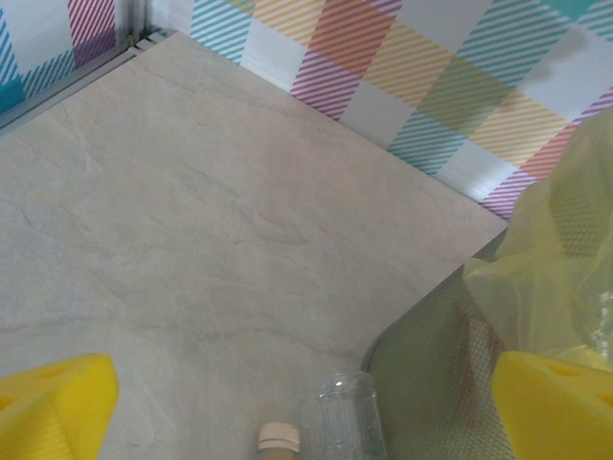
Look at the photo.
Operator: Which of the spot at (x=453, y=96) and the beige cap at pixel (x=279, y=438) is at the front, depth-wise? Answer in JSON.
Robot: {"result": "beige cap at pixel (x=279, y=438)"}
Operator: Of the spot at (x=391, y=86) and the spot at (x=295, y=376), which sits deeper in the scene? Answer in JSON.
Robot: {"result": "spot at (x=391, y=86)"}
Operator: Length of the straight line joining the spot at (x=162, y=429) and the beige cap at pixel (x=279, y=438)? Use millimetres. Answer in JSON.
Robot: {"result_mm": 89}
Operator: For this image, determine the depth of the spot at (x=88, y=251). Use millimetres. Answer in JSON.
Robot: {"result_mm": 339}
